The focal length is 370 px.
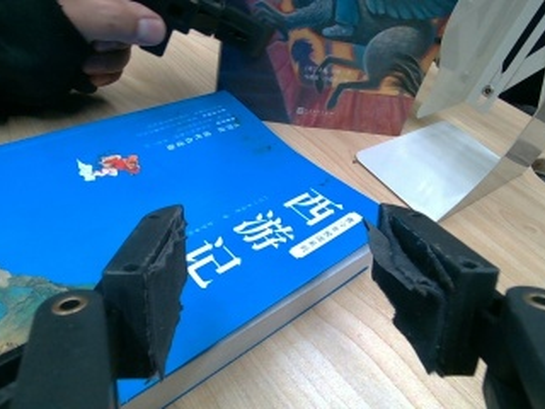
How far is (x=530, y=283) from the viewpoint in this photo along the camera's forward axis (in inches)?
9.89

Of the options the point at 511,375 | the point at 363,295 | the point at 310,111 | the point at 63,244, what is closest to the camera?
the point at 511,375

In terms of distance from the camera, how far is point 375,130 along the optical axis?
33.7cm

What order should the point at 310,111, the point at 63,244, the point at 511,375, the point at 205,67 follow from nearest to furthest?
the point at 511,375, the point at 63,244, the point at 310,111, the point at 205,67

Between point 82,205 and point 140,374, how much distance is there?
136 millimetres

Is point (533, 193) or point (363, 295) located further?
point (533, 193)

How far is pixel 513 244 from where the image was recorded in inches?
10.81

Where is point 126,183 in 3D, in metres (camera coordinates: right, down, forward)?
(-0.081, -0.012, 0.201)

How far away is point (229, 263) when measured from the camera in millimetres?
172

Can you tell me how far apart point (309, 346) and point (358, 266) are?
0.051 m

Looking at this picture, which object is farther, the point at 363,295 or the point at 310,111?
the point at 310,111

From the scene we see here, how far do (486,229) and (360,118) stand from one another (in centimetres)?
13.2

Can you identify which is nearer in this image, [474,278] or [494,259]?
[474,278]

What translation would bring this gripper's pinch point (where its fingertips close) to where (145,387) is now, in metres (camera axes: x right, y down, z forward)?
(-0.048, 0.060, 0.018)

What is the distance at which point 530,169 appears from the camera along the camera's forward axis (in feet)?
1.140

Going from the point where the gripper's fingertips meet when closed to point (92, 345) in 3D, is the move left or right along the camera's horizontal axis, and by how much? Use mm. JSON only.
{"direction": "left", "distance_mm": 30}

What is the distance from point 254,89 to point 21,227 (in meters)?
0.196

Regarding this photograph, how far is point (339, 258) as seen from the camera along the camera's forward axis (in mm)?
177

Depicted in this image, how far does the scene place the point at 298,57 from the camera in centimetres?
28.5

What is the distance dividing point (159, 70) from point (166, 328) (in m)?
0.319

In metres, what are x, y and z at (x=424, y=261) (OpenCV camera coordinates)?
(0.033, 0.012, 0.082)

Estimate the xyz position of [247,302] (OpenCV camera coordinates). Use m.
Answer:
(-0.011, 0.041, 0.156)

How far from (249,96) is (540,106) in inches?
7.56

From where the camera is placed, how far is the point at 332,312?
0.208 m

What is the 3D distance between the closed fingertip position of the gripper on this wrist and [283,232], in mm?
76

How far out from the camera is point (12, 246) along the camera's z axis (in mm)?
161

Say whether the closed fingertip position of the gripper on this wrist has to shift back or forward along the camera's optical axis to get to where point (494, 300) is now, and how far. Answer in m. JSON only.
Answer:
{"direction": "back", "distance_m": 0.039}
